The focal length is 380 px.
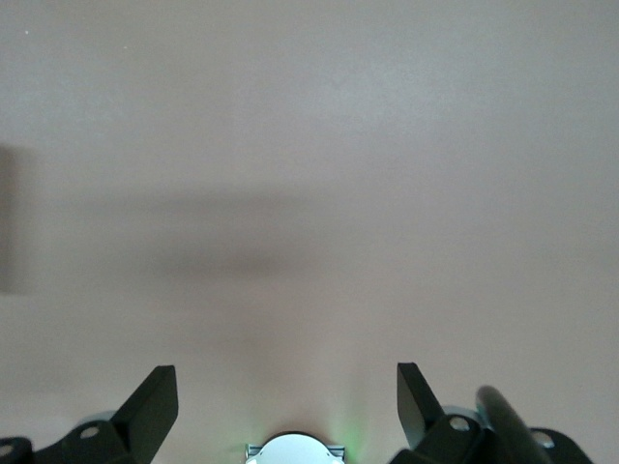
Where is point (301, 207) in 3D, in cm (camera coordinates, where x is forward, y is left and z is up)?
(59.9, 1.7, 4.2)

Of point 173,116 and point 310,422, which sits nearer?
point 173,116

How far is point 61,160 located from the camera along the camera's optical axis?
1.923 ft

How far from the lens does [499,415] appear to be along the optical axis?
0.128 m

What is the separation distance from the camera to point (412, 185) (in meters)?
0.587

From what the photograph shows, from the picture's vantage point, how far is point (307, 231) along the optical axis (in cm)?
60.9

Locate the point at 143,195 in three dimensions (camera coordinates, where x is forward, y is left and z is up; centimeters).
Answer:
(59.8, 27.0, 6.1)

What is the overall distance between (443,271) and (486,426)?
53.6 centimetres

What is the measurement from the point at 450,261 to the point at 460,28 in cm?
35.1

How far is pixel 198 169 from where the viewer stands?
1.925 ft

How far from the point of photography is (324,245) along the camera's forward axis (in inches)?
24.17

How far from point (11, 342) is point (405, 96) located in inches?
31.45

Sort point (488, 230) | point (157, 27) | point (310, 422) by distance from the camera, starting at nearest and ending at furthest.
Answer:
point (157, 27)
point (488, 230)
point (310, 422)

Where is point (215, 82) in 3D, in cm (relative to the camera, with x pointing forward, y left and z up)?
(55.4, 14.4, 22.5)

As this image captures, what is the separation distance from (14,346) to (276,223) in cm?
53.0

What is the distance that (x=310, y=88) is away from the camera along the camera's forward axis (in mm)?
555

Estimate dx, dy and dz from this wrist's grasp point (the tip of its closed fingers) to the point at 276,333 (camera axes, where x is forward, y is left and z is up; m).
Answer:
(0.492, 0.052, -0.116)

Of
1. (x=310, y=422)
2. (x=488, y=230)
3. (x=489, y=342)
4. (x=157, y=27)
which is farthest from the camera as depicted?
(x=310, y=422)

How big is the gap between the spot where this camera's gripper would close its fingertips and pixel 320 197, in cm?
44.7

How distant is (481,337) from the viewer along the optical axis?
0.651 m

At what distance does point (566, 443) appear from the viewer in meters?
0.093

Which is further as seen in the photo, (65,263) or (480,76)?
(65,263)

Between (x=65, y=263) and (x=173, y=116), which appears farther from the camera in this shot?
(x=65, y=263)

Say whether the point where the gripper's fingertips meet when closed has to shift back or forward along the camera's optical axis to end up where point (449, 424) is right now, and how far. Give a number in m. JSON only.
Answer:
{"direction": "back", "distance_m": 0.054}

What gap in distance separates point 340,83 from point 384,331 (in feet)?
1.354

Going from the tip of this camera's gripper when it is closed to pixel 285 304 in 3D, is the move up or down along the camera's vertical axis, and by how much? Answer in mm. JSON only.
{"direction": "down", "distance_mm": 63}

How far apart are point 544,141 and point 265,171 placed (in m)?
0.431
